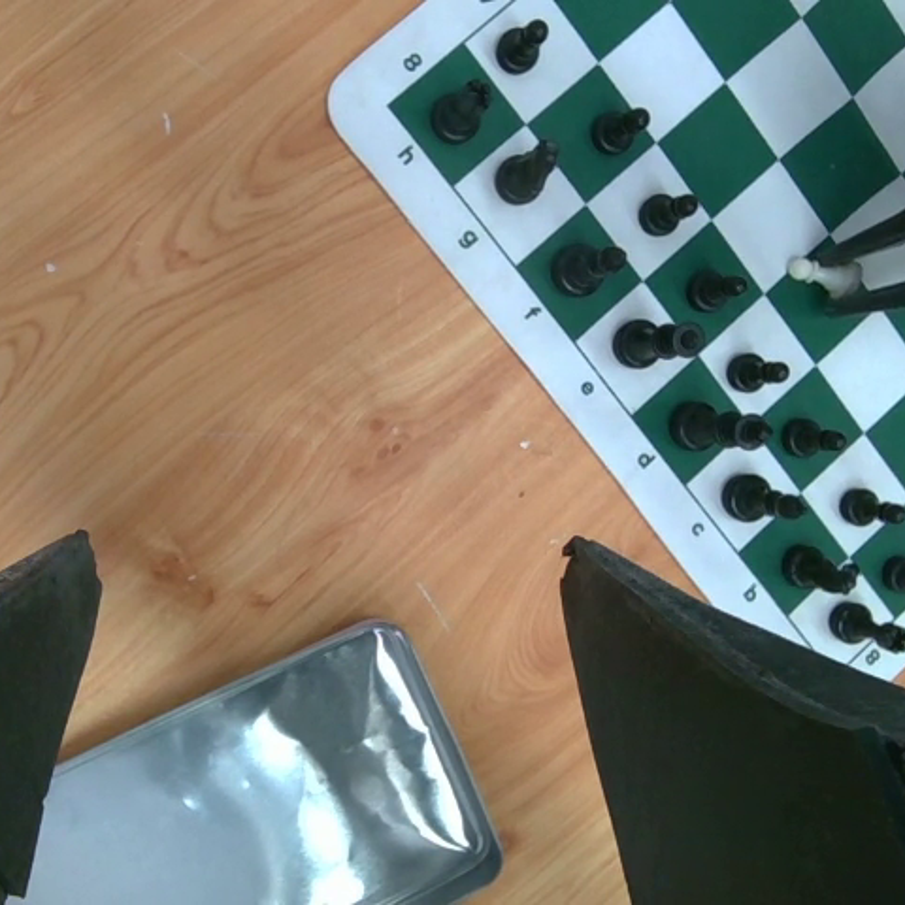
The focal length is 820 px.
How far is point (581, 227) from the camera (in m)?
0.308
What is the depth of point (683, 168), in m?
0.312
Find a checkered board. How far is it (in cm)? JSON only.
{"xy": [824, 102], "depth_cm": 31.8}
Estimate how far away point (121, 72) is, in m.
0.278
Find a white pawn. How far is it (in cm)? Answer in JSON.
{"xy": [836, 278], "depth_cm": 31.8}
